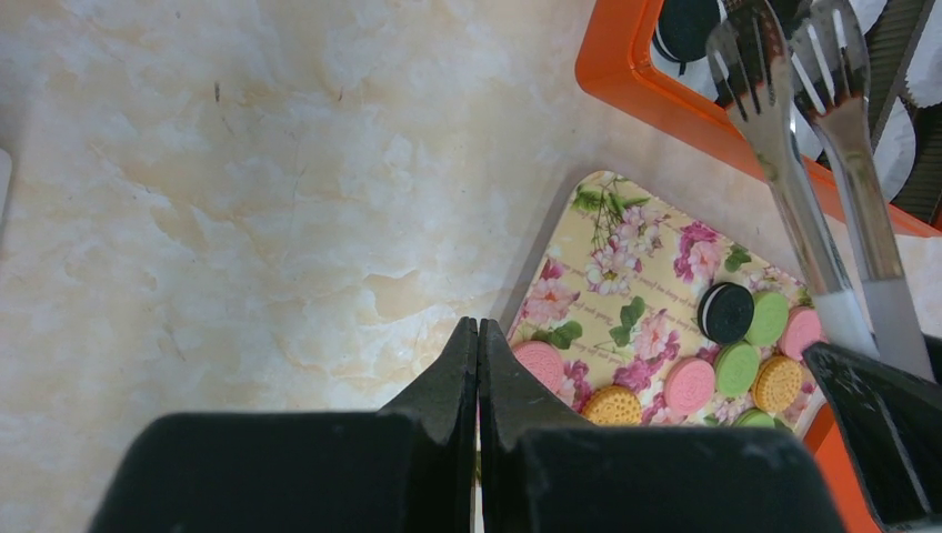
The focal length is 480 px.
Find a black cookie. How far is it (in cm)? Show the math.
Location: (728, 304)
Edge pixels: (725, 282), (725, 343)
Apparent size = 343 - 282 = 61 px
True size: about 4.6 cm
Distance = focal length * true size / apparent size = 480 * 4.6 / 61 = 36.2 cm
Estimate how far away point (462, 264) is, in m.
0.28
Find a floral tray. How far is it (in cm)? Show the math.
Location: (635, 258)
Edge pixels: (615, 382), (704, 225)
Apparent size = sqrt((704 - 615)^2 + (382 - 225)^2) = 180 px
True size: about 12.5 cm
Distance = focal length * true size / apparent size = 480 * 12.5 / 180 = 33.3 cm
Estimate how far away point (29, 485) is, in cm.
22.8
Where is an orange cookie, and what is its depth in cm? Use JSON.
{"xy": [613, 408], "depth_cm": 32.9}
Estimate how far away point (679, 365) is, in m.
0.35
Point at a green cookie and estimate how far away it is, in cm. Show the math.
Location: (770, 319)
Edge pixels: (762, 346), (774, 292)
Apparent size = sqrt((774 - 762)^2 + (346 - 292)^2) = 55 px
True size: about 4.4 cm
Distance = focal length * true size / apparent size = 480 * 4.4 / 55 = 38.4 cm
